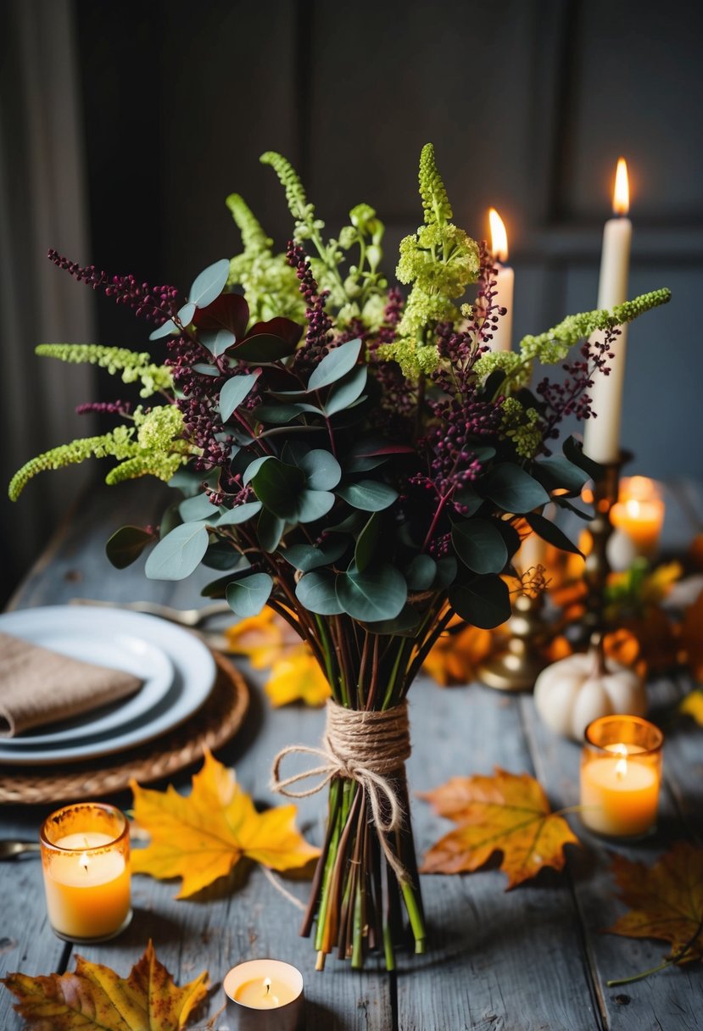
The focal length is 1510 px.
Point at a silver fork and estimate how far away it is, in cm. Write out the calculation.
Location: (162, 610)
Opposite edges: (69, 602), (230, 612)
Size in the image = sqrt((230 - 69)^2 + (612 - 602)^2) = 161 px
Real size: about 12.8 cm
Distance from the camera = focal length * real size / size in the image = 1510 * 12.8 / 161 = 120.0 cm
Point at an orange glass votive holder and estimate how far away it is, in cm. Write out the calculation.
Location: (86, 872)
Opposite edges: (84, 802), (90, 941)
Size in the image = sqrt((90 - 84)^2 + (941 - 802)^2) = 139 px
Real size: about 7.6 cm
Distance from the camera = focal length * real size / size in the image = 1510 * 7.6 / 139 = 82.6 cm
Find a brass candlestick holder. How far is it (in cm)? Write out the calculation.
Location: (601, 544)
Opposite edges: (588, 639), (622, 452)
Size in the image = sqrt((622 - 588)^2 + (639 - 452)^2) = 190 px
Real size: about 13.9 cm
Distance from the camera = focal length * real size / size in the image = 1510 * 13.9 / 190 = 110.5 cm
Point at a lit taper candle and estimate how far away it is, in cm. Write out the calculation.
Location: (610, 298)
Opposite edges: (602, 461), (622, 158)
Size in the image = sqrt((622 - 602)^2 + (461 - 158)^2) = 304 px
Real size: about 21.0 cm
Distance from the camera = focal length * real size / size in the image = 1510 * 21.0 / 304 = 104.3 cm
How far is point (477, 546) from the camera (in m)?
0.74
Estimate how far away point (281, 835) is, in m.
0.90
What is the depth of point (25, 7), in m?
1.47
